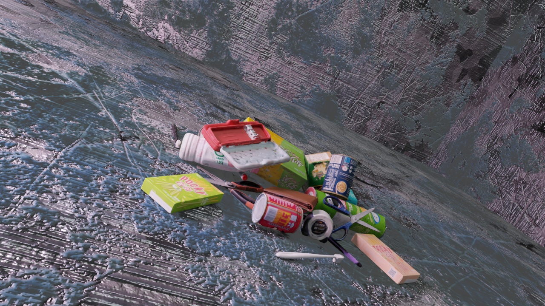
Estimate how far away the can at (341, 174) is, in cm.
105.2
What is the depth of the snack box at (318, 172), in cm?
115.0
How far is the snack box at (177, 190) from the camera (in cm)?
77.7
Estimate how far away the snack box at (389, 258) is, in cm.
95.2
